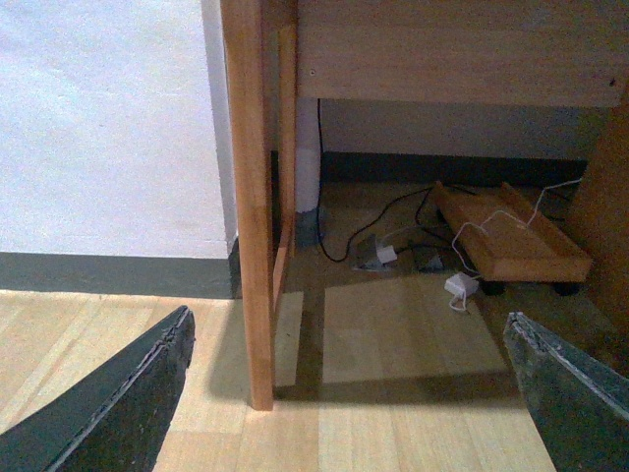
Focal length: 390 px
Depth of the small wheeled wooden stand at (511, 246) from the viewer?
88.3cm
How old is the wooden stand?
I can't tell its age from the photo.
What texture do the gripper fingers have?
They have a dark, ridged texture.
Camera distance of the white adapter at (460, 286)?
91.6cm
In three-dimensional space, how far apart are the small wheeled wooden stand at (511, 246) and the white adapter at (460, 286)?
14.5cm
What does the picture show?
It shows the space under a piece of wooden furniture beside a white wall, with cables, plugs and a low wooden stand on a light wood floor, and dark gripper fingers at the lower edges.
